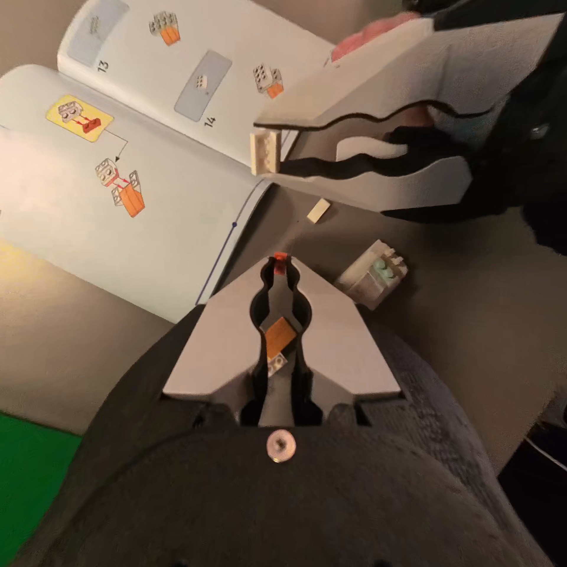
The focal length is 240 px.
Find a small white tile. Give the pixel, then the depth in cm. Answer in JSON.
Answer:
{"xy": [318, 209], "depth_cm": 17.4}

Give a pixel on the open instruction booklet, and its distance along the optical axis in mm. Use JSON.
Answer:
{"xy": [128, 172], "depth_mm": 151}

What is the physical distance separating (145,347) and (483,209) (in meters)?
0.218

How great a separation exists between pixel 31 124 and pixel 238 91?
133 mm

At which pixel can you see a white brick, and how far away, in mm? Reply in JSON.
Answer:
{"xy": [265, 151], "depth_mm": 102}

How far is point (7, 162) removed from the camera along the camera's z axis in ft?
0.481

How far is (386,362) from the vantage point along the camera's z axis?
0.073 metres

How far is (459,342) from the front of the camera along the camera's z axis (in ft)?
0.581

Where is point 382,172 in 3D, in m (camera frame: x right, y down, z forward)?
(0.046, -0.051, 0.110)

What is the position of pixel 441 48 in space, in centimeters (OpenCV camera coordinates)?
(5.2, -7.8, 7.9)

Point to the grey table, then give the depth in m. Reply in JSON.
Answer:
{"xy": [429, 306], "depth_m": 0.178}

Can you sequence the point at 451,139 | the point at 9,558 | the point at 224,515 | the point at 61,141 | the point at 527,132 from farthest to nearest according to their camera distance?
the point at 61,141 → the point at 451,139 → the point at 527,132 → the point at 9,558 → the point at 224,515

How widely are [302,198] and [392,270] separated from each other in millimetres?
82

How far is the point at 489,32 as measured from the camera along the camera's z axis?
7.6cm

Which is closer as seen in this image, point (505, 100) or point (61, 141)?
point (505, 100)

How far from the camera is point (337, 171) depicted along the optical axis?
0.112 meters

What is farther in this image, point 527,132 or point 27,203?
point 27,203

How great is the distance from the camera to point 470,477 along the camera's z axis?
49mm

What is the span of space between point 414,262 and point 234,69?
199 millimetres

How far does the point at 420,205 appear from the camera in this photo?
0.123 m

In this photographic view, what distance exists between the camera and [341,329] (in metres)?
0.084
